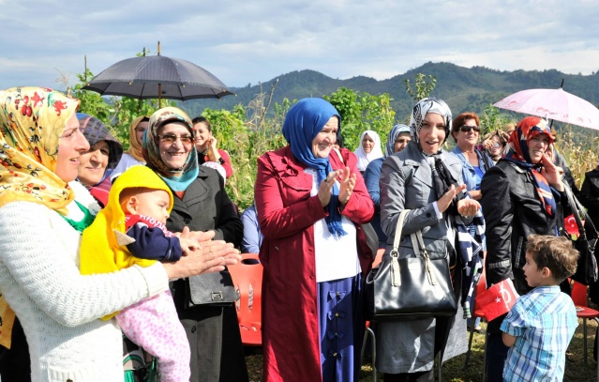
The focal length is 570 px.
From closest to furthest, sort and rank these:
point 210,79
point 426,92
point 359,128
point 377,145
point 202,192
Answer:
point 202,192
point 210,79
point 377,145
point 359,128
point 426,92

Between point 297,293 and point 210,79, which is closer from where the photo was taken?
point 297,293

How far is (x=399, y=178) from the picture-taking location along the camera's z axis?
3445 mm

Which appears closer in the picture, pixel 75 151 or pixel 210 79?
pixel 75 151

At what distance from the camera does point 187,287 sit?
9.33ft

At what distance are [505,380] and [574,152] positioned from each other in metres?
8.25

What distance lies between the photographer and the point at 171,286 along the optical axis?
2.84 meters

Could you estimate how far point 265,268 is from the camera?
3.37 meters

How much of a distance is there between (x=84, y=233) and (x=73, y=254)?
97mm

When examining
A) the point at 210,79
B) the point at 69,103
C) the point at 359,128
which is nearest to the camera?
the point at 69,103

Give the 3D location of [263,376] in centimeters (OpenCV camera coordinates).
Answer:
(-21, 107, 331)

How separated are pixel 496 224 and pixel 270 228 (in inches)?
57.7

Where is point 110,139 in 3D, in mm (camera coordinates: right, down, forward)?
(-1077, -293, 3266)

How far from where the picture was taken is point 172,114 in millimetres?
3043

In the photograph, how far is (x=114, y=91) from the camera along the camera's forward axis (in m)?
5.97

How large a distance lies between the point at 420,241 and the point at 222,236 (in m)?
1.17

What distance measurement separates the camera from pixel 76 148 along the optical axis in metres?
2.10

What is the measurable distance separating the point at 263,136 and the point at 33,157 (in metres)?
8.03

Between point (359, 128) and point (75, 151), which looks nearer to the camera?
point (75, 151)

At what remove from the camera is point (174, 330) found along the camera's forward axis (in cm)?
226

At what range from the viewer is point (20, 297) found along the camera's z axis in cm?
192

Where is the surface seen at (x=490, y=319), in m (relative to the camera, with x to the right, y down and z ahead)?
(1.19, 0.80, 3.58)

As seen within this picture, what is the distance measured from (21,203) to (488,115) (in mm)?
16519
